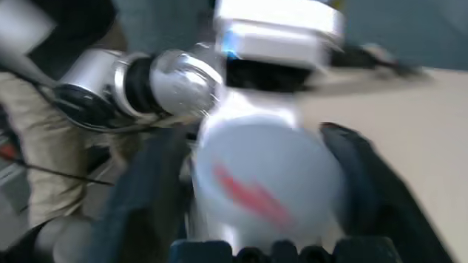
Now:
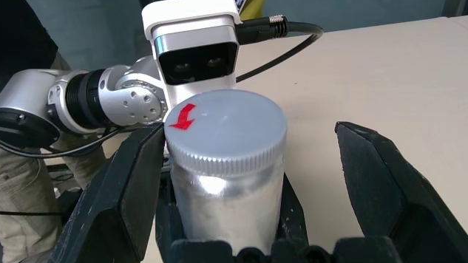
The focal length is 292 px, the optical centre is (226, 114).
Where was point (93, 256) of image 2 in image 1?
on the gripper
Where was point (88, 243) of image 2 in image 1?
on the gripper
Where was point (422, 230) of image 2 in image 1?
on the gripper
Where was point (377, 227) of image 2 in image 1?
on the gripper
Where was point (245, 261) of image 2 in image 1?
on the gripper
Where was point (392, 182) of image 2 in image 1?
on the gripper
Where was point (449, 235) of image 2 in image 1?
on the gripper
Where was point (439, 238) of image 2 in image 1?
on the gripper
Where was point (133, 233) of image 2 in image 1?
on the gripper
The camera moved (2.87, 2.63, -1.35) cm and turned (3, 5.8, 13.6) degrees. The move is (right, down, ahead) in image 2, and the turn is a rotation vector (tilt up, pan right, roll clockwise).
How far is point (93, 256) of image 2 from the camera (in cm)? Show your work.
Same point in image 1: it moves with the camera, so can't triangulate
Depth by eye ≈ 6.9 cm
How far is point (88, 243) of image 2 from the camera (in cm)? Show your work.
Same point in image 1: it moves with the camera, so can't triangulate
Depth by eye ≈ 6.7 cm
